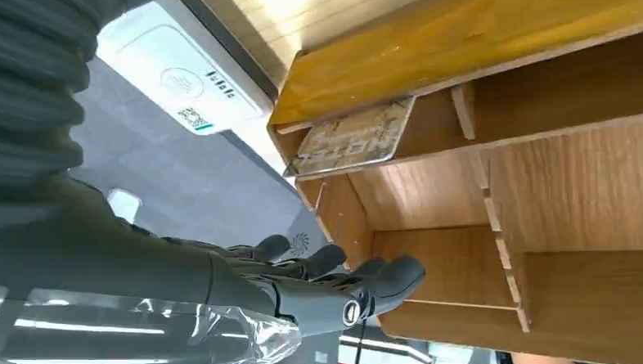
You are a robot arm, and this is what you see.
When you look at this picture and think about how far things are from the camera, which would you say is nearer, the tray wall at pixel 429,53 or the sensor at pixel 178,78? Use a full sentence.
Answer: Comparing the tray wall at pixel 429,53 with the sensor at pixel 178,78, the nearer to the camera is the tray wall.
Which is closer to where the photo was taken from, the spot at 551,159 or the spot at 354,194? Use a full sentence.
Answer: Measured from the camera, the closer of the spot at 551,159 and the spot at 354,194 is the spot at 551,159.
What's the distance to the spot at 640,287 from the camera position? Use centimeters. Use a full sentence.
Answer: The distance from the camera to the spot at 640,287 comes out to 18.8 centimetres.
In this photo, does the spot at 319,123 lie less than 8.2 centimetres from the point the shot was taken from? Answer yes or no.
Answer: no
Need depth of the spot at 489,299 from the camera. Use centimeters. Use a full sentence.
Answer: Along the camera's viewing axis, the spot at 489,299 is 20.2 centimetres out.
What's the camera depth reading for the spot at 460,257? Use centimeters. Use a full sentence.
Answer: Measured from the camera, the spot at 460,257 is 22.7 centimetres away.
